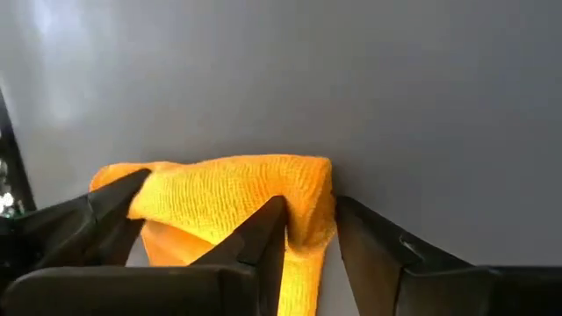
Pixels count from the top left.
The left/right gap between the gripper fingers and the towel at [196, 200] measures 4.9 cm left.
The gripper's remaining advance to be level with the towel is 1.6 cm.
